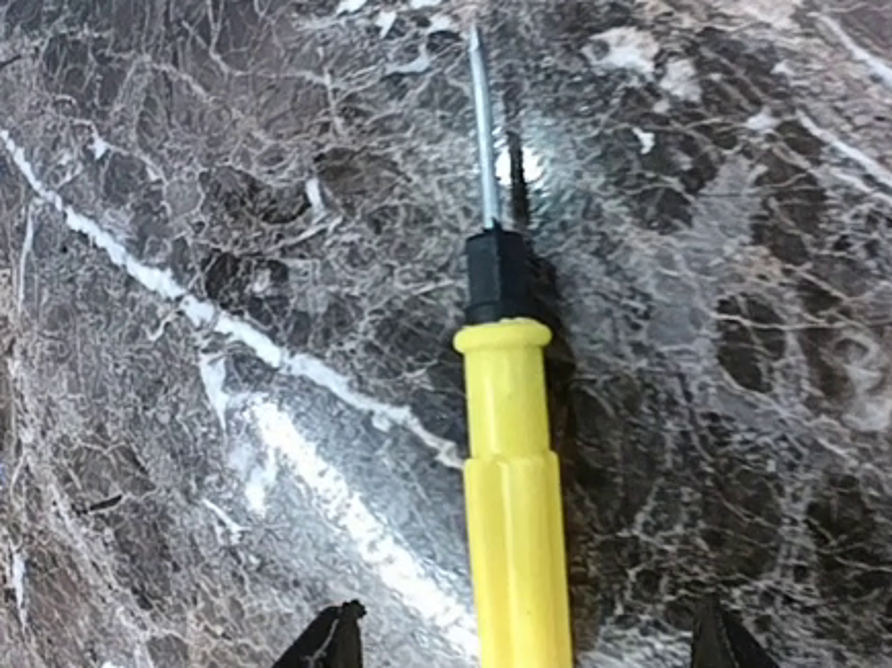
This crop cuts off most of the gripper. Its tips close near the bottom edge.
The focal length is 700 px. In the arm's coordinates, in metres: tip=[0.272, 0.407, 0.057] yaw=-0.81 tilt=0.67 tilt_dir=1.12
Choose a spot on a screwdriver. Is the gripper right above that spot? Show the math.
Screwdriver: pixel (513, 476)
Spot straight below the gripper: (579, 586)
Error right in the image ≈ -0.010 m
Error up in the image ≈ 0.022 m
Image right, in the arm's axes = (cos(yaw), sin(yaw)) = (cos(-0.81), sin(-0.81)) = (0.689, -0.724)
Image up, in the arm's axes = (-sin(yaw), cos(yaw)) = (0.724, 0.689)
Move = error right · image right + error up · image up = -0.010 · (0.689, -0.724) + 0.022 · (0.724, 0.689) = (0.009, 0.022) m
Target = tip + move = (0.272, 0.407) + (0.009, 0.022) = (0.281, 0.429) m
Distance to move = √(0.009² + 0.022²) = 0.024 m
Lined up (within 0.02 m)? 0.024 ≥ 0.02, so no
